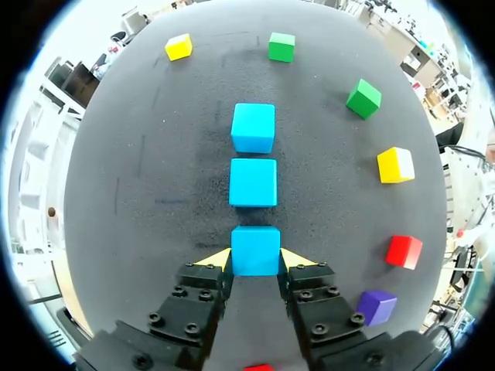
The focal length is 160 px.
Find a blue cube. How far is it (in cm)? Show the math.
Location: (255, 250)
Edges: (231, 251), (280, 251)
Size in pixels = 280 - 231 = 49 px
Physical size ≈ 2.9 cm
Depth = focal length × physical size / size in pixels = 160 × 2.9 / 49 = 9.5 cm
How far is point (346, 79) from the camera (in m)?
0.156
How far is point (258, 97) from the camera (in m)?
0.147
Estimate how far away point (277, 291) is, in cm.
11.8
